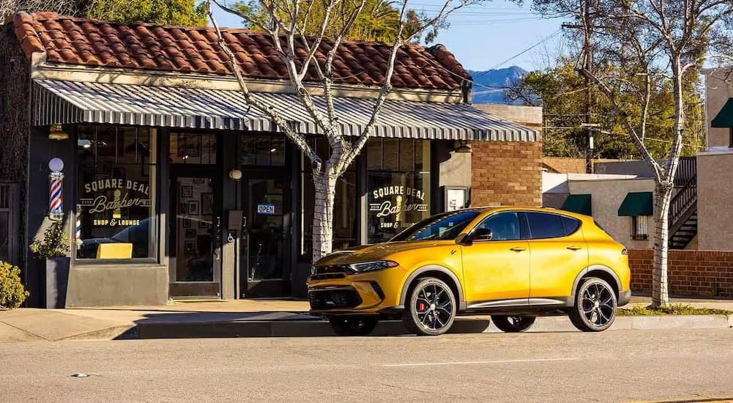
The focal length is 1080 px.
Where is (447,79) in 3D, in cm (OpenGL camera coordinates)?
(163, 244, -2156)

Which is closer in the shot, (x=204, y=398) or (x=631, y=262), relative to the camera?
(x=204, y=398)

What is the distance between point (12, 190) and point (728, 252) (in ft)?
50.9

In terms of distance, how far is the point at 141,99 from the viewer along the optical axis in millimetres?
17562

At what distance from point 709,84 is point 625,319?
791 inches

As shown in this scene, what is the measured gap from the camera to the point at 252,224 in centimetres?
1972

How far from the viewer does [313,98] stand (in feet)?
65.4

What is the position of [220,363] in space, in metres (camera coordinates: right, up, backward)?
(-1.46, -1.61, -10.73)

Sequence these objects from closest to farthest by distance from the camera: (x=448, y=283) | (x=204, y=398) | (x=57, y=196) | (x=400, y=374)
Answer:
(x=204, y=398)
(x=400, y=374)
(x=448, y=283)
(x=57, y=196)

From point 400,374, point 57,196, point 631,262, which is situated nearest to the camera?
point 400,374

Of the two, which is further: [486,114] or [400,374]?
[486,114]

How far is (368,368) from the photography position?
10.4 metres

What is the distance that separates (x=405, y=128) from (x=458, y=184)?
9.17 ft

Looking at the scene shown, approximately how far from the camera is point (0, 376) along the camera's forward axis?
9.50 metres

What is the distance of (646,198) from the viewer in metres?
40.8

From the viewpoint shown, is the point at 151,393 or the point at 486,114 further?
the point at 486,114

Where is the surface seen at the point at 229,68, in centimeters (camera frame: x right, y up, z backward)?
(-247, 240, -1948)

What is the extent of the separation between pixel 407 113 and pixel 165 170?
4.54 m

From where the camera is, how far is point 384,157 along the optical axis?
20.4 meters

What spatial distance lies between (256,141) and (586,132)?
44.1 metres

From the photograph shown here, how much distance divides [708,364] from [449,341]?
10.4 feet

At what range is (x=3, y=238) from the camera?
59.5 ft

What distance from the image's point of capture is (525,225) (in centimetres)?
1480
